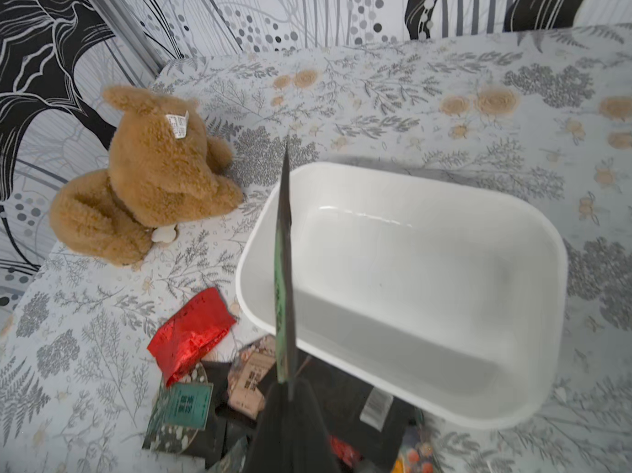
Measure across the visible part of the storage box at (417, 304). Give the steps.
Real size ≈ 16.3 cm
Edges: (402, 398), (438, 181)
Size in pixels = √((438 - 402)² + (398 - 181)²) = 220 px
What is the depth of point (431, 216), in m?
0.294
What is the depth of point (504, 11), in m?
0.386
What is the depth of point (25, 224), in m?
0.525
